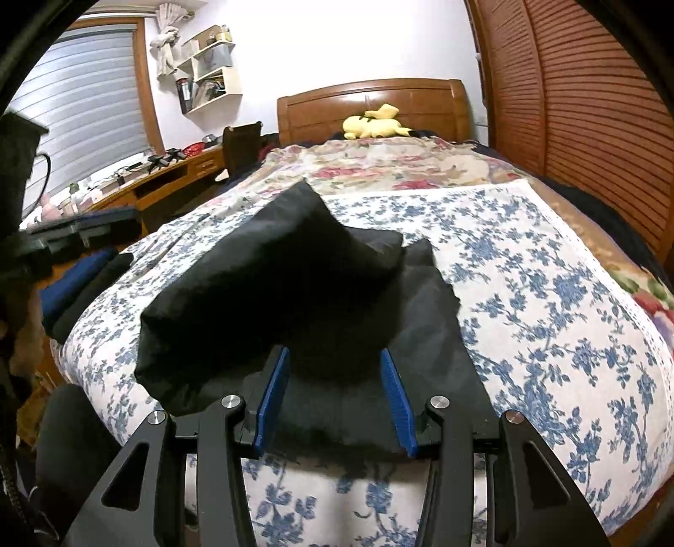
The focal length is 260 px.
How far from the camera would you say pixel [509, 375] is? about 18 centimeters
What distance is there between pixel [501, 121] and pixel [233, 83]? about 200 centimeters
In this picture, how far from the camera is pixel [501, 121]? about 112 centimeters
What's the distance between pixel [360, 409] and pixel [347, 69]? about 216 centimeters
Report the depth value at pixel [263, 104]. about 170 centimeters
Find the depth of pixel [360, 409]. about 14 centimeters
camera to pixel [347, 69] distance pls about 147 centimeters
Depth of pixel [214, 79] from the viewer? about 146 centimeters
